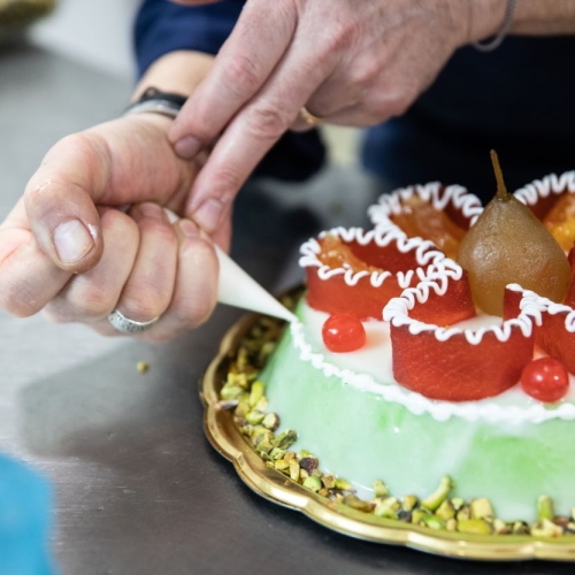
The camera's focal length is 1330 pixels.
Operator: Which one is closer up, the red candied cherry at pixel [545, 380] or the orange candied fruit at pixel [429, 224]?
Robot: The red candied cherry
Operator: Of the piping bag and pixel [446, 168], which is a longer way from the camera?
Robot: Pixel [446, 168]
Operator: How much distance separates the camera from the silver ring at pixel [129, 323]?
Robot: 64.1 centimetres
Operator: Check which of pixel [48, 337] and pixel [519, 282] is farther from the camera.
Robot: Pixel [48, 337]
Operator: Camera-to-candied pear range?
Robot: 59.2 centimetres
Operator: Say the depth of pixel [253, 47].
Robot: 64.2 centimetres
